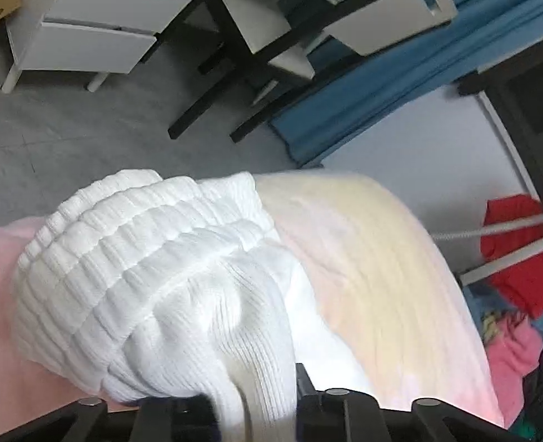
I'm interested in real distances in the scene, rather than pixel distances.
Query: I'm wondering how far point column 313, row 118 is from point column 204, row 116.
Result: 53.1 centimeters
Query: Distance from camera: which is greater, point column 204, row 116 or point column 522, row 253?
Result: point column 204, row 116
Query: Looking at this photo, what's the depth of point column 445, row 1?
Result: 101.5 centimeters
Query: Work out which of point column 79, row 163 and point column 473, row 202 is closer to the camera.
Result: point column 79, row 163
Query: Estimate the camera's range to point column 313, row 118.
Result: 184.1 centimeters
